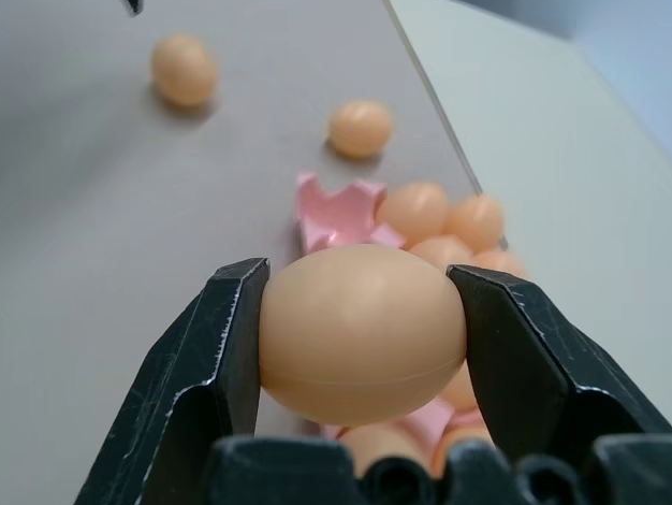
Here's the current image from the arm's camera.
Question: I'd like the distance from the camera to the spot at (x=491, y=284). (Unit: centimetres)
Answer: 8.2 centimetres

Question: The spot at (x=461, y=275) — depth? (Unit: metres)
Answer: 0.095 metres

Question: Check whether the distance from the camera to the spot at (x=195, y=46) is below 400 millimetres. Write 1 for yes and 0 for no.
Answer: 1

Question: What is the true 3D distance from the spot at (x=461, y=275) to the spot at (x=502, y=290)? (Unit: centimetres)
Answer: 1.8 centimetres

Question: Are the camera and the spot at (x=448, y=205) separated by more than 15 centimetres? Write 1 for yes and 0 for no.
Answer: 1

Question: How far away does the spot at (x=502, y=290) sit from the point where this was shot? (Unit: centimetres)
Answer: 7.8 centimetres

